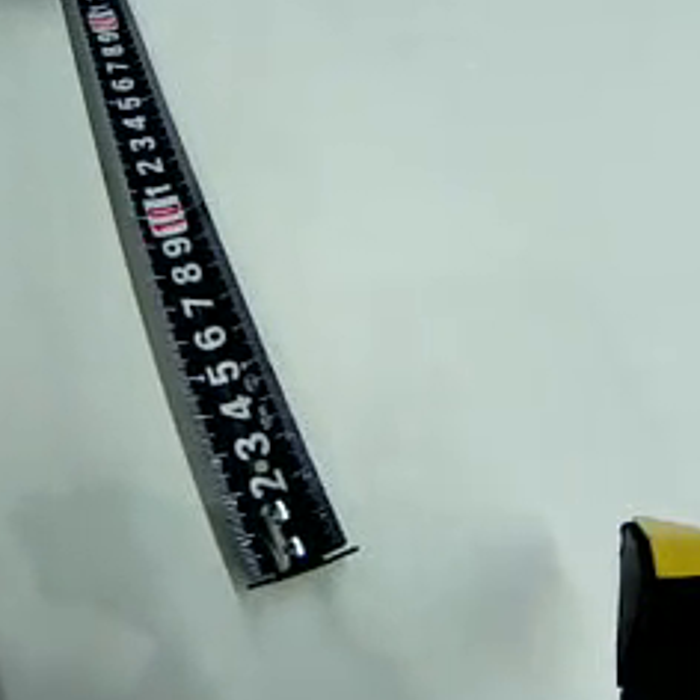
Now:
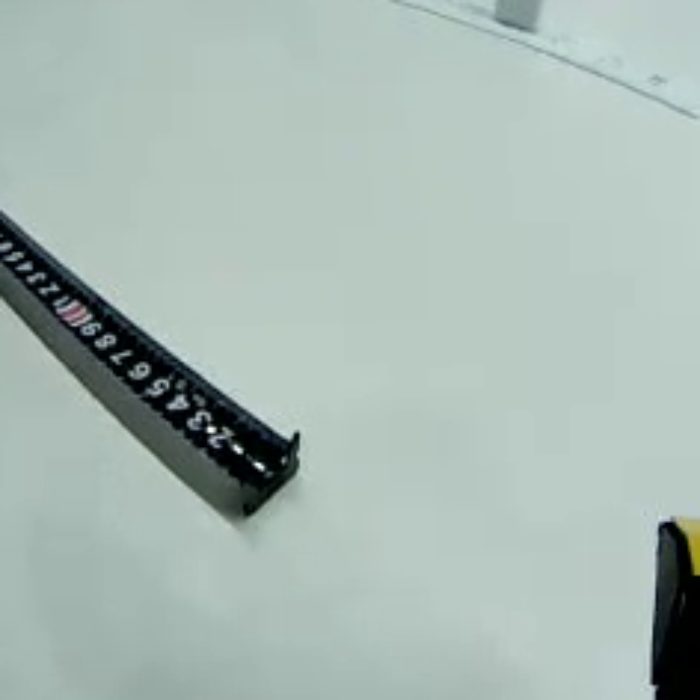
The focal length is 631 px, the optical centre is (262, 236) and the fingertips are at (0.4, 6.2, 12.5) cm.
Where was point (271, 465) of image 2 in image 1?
[308, 547]
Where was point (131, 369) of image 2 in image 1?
[201, 330]
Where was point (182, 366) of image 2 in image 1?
[263, 356]
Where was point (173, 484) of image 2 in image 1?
[192, 509]
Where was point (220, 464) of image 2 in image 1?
[247, 526]
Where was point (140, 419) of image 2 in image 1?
[182, 412]
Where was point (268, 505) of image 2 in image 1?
[293, 590]
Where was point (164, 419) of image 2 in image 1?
[207, 429]
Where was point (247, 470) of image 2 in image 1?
[275, 553]
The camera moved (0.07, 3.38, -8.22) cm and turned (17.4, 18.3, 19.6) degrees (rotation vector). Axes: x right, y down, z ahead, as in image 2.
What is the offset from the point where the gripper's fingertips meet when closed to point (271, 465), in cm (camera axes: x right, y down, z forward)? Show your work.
Same point in image 1: (308, 547)
Lens distortion: large, but it has little effect on this depth
With the camera's turn undone = (308, 547) rotated by (-17.4, -18.3, -19.6) degrees = (259, 827)
Parallax in y = 827 − 465 = 362 px
Pixels from centre = 827 − 236 = 591 px
Depth = (focal length × move down − pixels from centre × move ahead) / parallax = (631 × 3.38 − 591 × (-8.22)) / 362 = (2132.78 − (-4858.02)) / 362 = 6990.8 / 362 = 19.3 cm
Right of the camera ≈ 0.3 cm
Down from the camera ≈ 7.4 cm
From the fingertips = (right, down, depth) − fingertips = (0.3, 7.4, 19.3) − (0.4, 6.2, 12.5) = (-0.1, 1.2, 6.8) cm
Between the fingers? no
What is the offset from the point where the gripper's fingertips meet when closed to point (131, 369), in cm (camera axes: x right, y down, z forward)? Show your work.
Same point in image 1: (201, 330)
Lens distortion: small
With the camera's turn undone = (201, 330) rotated by (-17.4, -18.3, -19.6) degrees = (48, 615)
Parallax in y = 615 − 369 = 246 px
Pixels from centre = 615 − 236 = 379 px
Depth = (focal length × move down − pixels from centre × move ahead) / parallax = (631 × 3.38 − 379 × (-8.22)) / 246 = (2132.78 − (-3115.38)) / 246 = 5248.16 / 246 = 21.3 cm
Right of the camera ≈ -4.6 cm
Down from the camera ≈ 4.6 cm
From the fingertips = (right, down, depth) − fingertips = (-4.6, 4.6, 21.3) − (0.4, 6.2, 12.5) = (-5.0, -1.6, 8.8) cm
Between the fingers? no
